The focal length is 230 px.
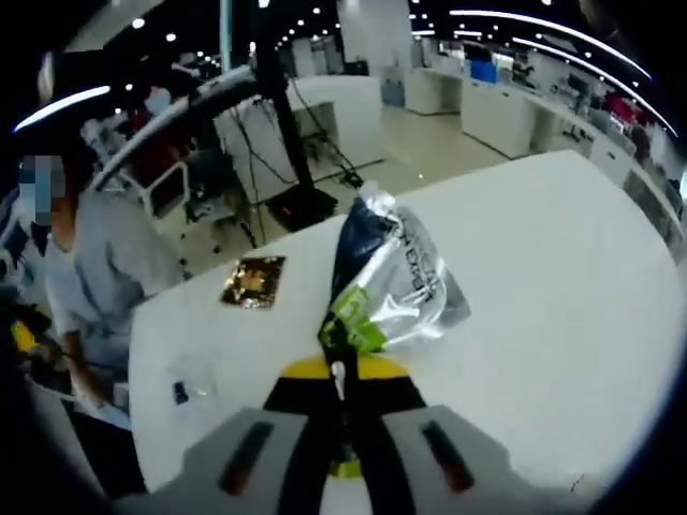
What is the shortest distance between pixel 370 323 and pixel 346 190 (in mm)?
1614

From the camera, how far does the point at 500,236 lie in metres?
0.207

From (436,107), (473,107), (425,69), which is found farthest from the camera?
(436,107)

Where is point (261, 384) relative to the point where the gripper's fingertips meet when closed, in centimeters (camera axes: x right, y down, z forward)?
(-7.8, 4.8, 2.1)

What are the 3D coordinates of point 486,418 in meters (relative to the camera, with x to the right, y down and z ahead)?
(0.101, 0.117, 0.103)

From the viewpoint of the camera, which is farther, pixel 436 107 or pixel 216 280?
pixel 436 107

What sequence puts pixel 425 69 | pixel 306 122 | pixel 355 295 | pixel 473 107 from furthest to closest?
1. pixel 425 69
2. pixel 473 107
3. pixel 306 122
4. pixel 355 295

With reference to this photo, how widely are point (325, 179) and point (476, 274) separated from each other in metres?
1.747

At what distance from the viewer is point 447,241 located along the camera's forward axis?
0.214 metres

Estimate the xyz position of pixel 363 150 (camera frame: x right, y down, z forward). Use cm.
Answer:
(14.9, -85.8, 171.1)

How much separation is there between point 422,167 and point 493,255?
1789 millimetres

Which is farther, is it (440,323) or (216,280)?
(216,280)

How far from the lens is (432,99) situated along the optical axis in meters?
2.527

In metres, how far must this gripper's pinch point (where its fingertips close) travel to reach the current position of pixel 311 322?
0.066

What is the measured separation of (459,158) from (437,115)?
153.7 centimetres

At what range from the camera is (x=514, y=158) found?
170.4cm

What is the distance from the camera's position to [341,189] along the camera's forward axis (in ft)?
5.413

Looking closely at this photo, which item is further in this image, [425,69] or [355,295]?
[425,69]

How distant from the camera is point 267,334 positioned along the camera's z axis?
0.178m

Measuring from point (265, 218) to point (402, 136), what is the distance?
174.3 cm

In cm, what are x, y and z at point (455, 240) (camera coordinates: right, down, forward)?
(11.4, -1.4, 21.3)

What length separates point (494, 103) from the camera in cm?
151.7

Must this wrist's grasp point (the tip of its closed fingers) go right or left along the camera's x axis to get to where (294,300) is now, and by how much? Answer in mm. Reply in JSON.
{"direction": "left", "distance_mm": 57}

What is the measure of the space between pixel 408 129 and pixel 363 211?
2.818 m

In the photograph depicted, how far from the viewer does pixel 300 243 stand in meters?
0.245

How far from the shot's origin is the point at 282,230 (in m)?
1.464

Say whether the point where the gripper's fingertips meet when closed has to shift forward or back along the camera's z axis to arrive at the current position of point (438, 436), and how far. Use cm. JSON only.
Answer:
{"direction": "back", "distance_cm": 8.3}
